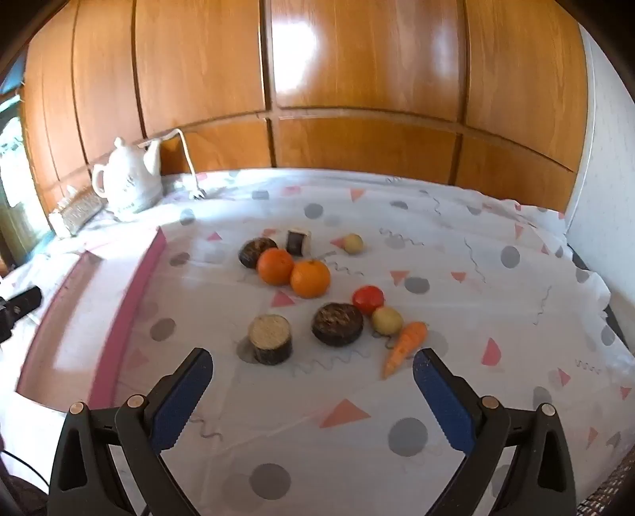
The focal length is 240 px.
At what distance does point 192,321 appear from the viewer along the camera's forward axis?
0.22 meters

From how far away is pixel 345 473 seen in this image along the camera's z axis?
0.394ft

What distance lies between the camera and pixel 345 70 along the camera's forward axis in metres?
0.33

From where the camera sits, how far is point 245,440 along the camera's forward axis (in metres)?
0.14

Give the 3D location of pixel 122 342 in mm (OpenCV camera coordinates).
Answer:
(-192, 67, 186)

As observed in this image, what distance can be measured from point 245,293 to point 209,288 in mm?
45

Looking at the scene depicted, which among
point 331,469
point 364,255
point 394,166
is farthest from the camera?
point 394,166

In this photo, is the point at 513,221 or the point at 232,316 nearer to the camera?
the point at 232,316

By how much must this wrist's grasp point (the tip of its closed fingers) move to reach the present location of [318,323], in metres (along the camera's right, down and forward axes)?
(0.004, 0.003, 0.073)

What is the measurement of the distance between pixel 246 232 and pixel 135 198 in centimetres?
32.7

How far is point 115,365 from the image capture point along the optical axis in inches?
6.43

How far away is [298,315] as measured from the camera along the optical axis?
0.753 feet

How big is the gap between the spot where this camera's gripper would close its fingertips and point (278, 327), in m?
0.07

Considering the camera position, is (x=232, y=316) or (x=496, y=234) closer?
(x=232, y=316)

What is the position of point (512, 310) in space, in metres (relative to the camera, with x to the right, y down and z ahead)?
(0.238, 0.041, 0.216)

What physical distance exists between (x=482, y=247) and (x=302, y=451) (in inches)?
12.52

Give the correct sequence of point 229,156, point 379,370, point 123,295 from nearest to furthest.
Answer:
point 379,370 < point 123,295 < point 229,156

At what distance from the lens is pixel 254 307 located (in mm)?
237

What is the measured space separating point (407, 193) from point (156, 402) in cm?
40.9

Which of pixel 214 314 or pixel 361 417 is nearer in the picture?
pixel 361 417

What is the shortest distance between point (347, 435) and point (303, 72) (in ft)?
1.75

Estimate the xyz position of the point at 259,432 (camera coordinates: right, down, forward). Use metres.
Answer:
(-0.037, 0.109, 0.143)

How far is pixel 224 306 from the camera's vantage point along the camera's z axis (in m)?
0.24

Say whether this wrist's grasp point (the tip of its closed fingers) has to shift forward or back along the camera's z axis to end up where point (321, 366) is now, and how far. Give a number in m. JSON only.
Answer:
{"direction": "forward", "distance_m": 0.059}

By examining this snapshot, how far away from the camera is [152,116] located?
420 millimetres

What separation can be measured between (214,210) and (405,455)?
40.9 cm

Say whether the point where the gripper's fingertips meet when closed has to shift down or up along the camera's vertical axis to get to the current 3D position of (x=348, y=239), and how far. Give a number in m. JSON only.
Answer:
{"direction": "up", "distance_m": 0.081}
